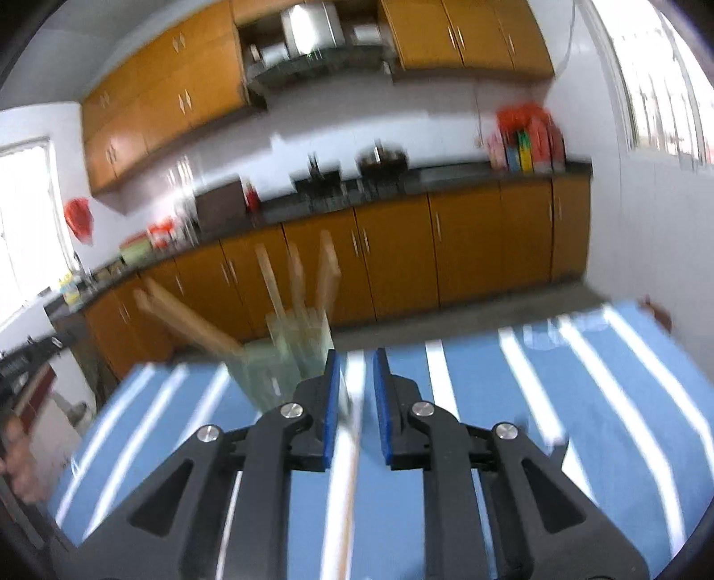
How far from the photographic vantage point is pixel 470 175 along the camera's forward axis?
146.3 cm

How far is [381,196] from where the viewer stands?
131.4cm

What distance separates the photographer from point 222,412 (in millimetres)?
392

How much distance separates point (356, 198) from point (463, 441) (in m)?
1.389

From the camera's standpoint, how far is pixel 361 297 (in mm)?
1562

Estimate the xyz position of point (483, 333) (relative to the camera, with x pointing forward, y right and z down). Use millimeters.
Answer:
(1381, 695, 228)

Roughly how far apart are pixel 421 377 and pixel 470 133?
191.3 centimetres

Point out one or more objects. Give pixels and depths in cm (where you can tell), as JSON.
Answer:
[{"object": "blue striped tablecloth", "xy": [558, 424], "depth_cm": 24.9}, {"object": "pale wooden stick", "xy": [349, 513], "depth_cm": 22.4}, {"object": "person", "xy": [18, 451]}, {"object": "clear greenish holder", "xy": [286, 362]}]

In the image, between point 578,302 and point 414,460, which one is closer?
point 414,460

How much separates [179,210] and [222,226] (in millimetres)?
512

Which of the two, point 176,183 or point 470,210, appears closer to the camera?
point 470,210

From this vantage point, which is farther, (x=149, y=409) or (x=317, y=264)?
(x=317, y=264)

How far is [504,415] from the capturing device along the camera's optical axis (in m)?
0.295

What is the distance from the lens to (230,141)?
1659 mm

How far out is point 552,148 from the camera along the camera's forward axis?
1.303 m

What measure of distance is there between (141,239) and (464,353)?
2386 mm

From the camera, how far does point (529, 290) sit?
1.577 metres

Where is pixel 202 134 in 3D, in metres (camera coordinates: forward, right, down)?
(1.499, -1.092, -1.118)
